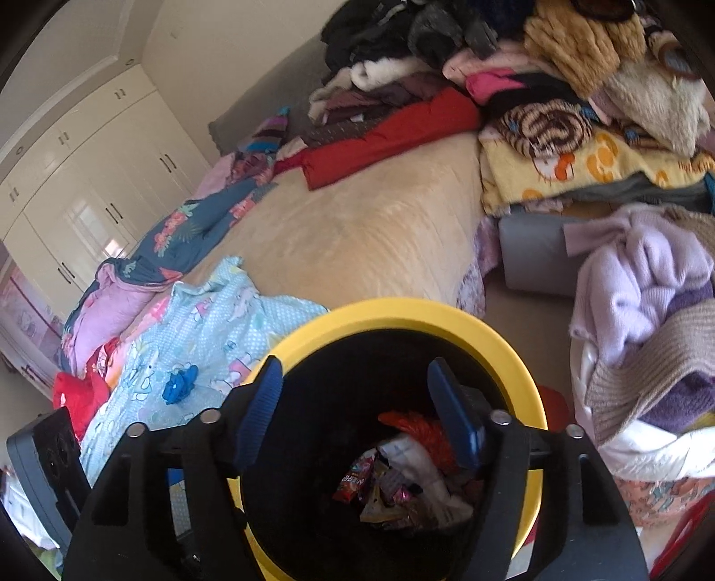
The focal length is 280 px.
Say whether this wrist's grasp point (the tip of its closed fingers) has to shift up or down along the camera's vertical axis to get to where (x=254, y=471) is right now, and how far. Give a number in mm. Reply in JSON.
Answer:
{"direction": "down", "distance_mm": 137}

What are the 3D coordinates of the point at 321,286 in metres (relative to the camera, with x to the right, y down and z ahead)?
(-0.048, -0.010, 0.379)

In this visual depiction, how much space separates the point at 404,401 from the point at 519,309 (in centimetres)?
49.4

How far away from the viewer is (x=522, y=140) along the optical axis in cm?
42.0

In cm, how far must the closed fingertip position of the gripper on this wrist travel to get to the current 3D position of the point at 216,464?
8.3

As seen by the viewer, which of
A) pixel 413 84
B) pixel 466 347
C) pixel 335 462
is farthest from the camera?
pixel 413 84

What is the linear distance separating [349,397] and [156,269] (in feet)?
3.381

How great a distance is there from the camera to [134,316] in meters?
1.000

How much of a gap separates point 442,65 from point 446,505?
82.7 centimetres

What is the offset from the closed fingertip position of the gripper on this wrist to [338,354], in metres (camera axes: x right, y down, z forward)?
(-0.018, 0.024, 0.140)

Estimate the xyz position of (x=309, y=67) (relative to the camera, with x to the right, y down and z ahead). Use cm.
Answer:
(-24.6, -120.2, 107.7)

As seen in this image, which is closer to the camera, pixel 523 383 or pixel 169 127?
pixel 523 383

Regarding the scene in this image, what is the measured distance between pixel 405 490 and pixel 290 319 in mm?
278

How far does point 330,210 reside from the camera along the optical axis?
560mm

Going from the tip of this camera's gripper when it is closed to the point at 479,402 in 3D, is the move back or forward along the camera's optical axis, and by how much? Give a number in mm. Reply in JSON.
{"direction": "back", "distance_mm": 46}

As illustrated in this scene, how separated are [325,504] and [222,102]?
8.853 feet

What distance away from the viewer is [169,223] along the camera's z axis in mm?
949

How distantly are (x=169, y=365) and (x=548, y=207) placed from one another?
880 millimetres

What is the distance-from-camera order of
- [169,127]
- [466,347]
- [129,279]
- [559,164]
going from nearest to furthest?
[466,347] → [559,164] → [129,279] → [169,127]

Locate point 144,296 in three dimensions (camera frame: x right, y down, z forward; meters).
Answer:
(-0.966, 0.012, 0.979)

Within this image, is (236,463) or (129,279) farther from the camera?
(129,279)

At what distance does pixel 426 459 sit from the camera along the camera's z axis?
0.282m

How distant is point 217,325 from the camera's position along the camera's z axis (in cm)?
41.7

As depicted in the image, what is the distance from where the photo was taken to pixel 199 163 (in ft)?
8.213

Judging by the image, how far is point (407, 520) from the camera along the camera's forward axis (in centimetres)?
26.3

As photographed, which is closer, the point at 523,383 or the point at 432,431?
the point at 523,383

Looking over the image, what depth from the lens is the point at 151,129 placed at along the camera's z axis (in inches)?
77.06
